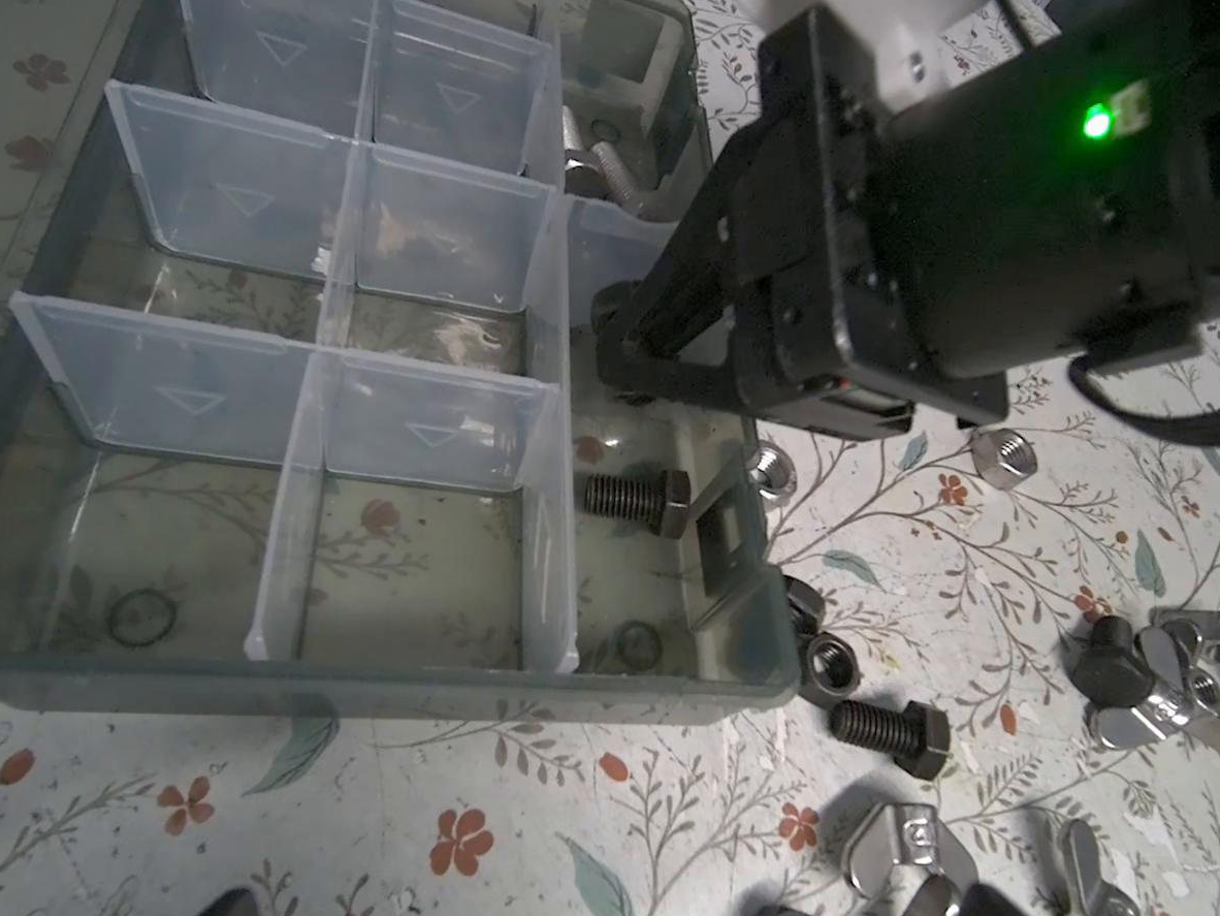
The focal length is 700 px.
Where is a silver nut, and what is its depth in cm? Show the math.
Location: (830, 669)
Edge pixels: (828, 708), (832, 634)
Size in the image = sqrt((832 - 828)**2 + (708 - 634)**2) = 74 px
Real size ~ 2.4 cm
Depth = focal length * real size / size in the image = 700 * 2.4 / 74 = 22.7 cm
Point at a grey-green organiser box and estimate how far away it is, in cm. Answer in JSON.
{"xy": [81, 583], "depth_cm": 18.6}
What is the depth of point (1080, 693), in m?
0.28
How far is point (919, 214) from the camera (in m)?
0.14
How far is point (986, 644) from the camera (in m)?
0.28
